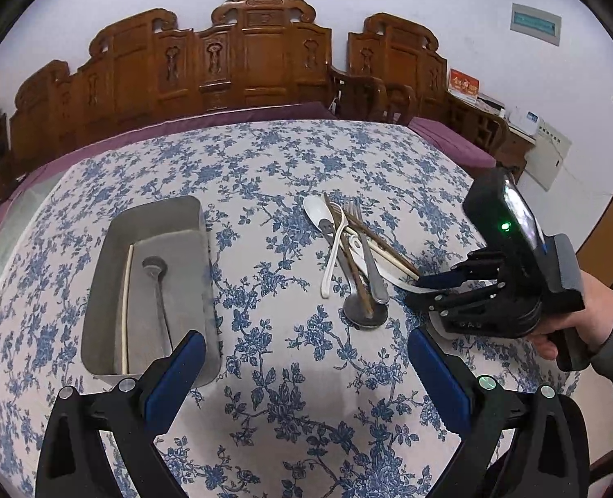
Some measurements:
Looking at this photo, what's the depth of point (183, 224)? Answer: 29.9 centimeters
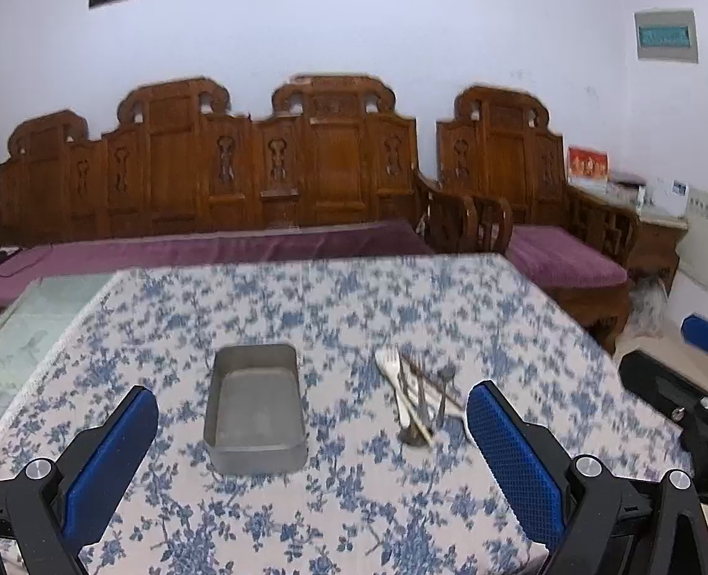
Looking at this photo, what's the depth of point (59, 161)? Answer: 132.7 centimeters
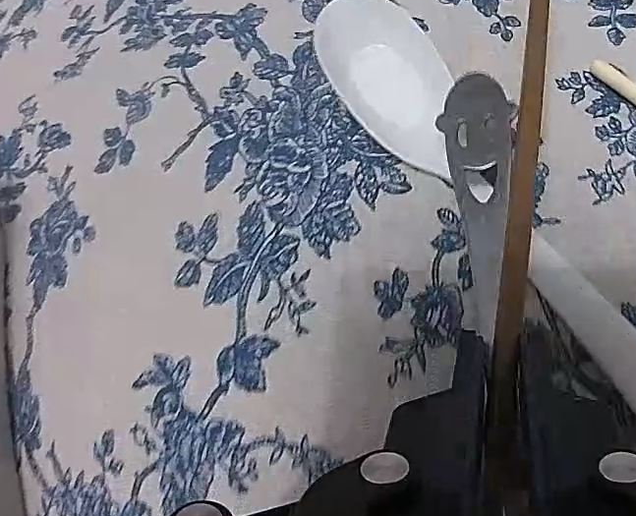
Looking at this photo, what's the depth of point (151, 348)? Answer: 16.7 centimeters
